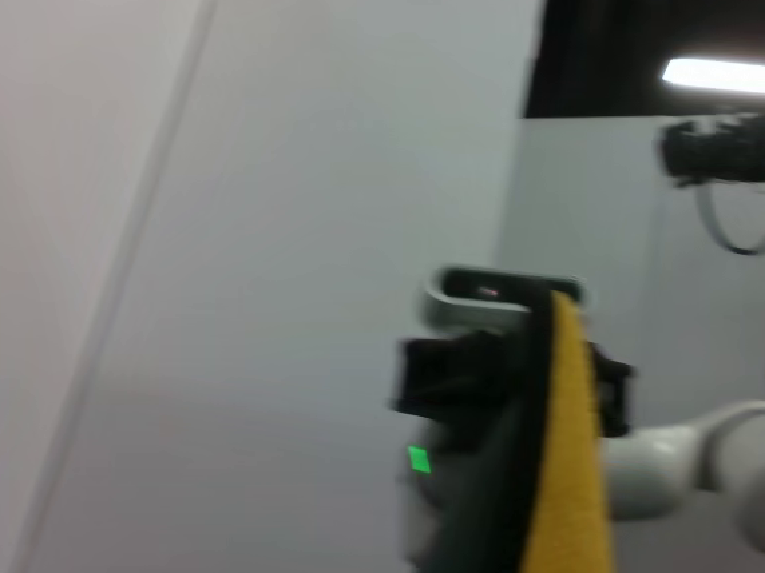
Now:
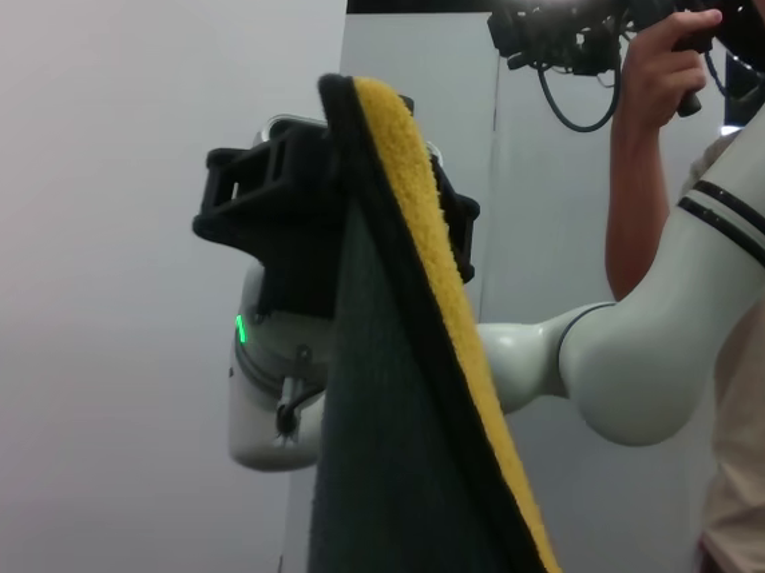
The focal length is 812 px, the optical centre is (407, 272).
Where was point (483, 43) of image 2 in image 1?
[645, 150]
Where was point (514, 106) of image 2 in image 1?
[675, 207]
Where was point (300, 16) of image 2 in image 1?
[470, 126]
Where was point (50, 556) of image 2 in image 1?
out of view
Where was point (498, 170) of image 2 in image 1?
[656, 270]
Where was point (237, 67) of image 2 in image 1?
[411, 171]
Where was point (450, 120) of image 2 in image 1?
[608, 219]
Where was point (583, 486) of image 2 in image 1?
out of view
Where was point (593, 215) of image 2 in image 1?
[757, 320]
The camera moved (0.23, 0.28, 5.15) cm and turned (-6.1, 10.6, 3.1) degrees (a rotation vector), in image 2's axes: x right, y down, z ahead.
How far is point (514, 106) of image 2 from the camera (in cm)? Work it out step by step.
Same point in image 1: (675, 207)
Lens distortion: small
Corrected for the turn = (675, 207) rotated by (6.1, -10.6, -3.1) degrees = (513, 113)
Parallax in y = 113 − 106 = 7 px, too small to triangulate
Estimated depth ≈ 143.5 cm
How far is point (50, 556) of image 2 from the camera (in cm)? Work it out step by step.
Same point in image 1: out of view, so can't triangulate
Estimated depth ≈ 72.6 cm
